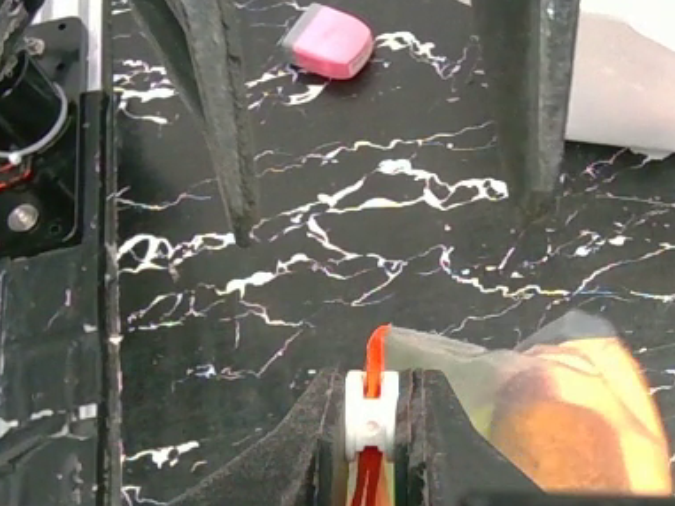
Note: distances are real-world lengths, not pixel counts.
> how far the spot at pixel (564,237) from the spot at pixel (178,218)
24.4 cm.
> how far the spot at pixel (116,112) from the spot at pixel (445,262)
26.4 cm.
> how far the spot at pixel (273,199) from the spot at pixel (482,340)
16.5 cm.
